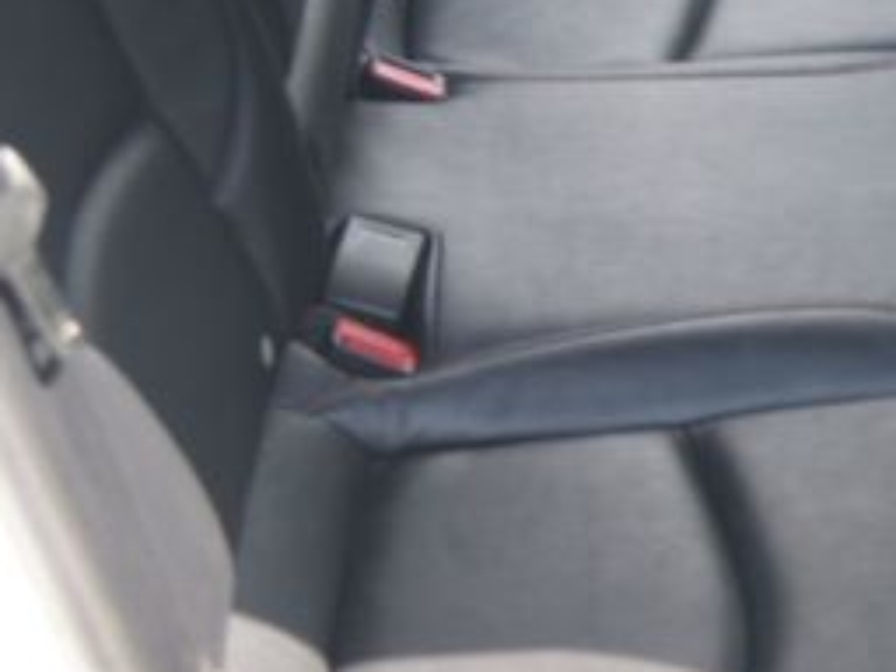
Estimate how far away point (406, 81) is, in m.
1.71
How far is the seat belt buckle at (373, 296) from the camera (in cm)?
149.0
